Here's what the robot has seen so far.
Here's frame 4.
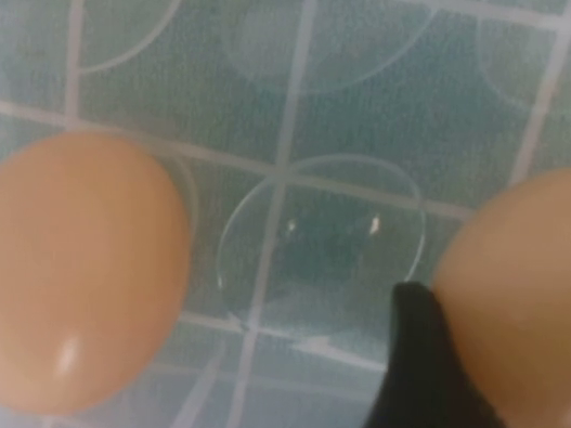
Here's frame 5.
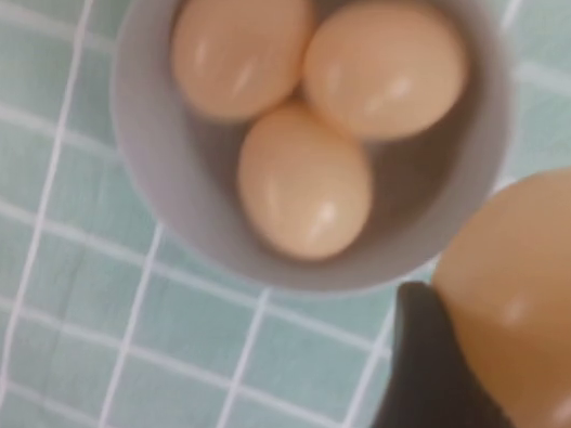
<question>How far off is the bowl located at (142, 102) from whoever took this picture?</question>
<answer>Approximately 8.6 inches</answer>
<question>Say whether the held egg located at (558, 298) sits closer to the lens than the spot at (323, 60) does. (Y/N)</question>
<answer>Y</answer>
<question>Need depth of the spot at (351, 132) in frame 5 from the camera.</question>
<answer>Approximately 8.2 inches</answer>
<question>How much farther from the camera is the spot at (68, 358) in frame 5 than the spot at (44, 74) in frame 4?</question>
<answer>5.5 inches</answer>
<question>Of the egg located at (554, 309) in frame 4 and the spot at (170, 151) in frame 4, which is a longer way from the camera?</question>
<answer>The spot at (170, 151) in frame 4</answer>
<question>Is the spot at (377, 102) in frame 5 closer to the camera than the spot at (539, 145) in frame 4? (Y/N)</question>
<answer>N</answer>
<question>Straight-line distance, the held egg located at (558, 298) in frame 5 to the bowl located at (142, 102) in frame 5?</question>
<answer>Approximately 6.2 inches</answer>
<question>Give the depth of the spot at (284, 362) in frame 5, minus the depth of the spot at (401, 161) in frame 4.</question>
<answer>5.1 inches</answer>
